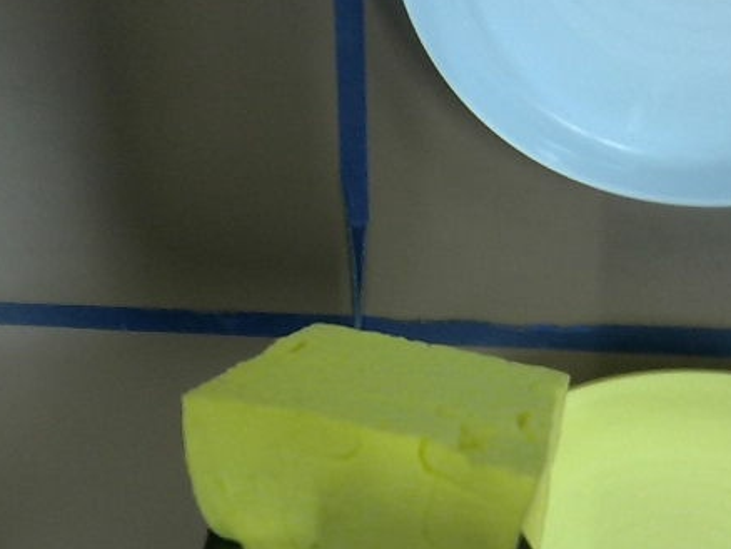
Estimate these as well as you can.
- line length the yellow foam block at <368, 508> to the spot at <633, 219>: 162 mm
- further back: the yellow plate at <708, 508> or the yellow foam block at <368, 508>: The yellow plate
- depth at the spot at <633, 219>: 254 mm
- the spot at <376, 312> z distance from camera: 283 mm
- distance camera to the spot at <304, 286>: 286 mm
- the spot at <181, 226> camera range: 291 mm
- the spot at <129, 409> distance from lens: 320 mm
